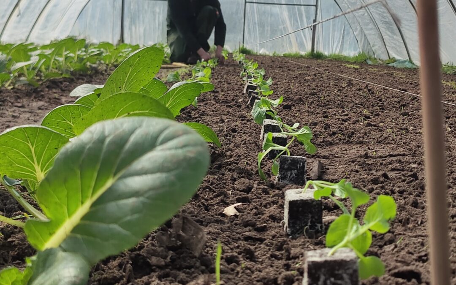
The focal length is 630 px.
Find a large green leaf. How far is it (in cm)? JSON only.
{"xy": [118, 185], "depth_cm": 49.4}
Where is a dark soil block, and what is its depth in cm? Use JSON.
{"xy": [330, 267], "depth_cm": 47.6}
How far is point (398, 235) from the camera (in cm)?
60.7
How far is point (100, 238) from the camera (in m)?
0.50
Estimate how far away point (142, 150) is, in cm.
48.9
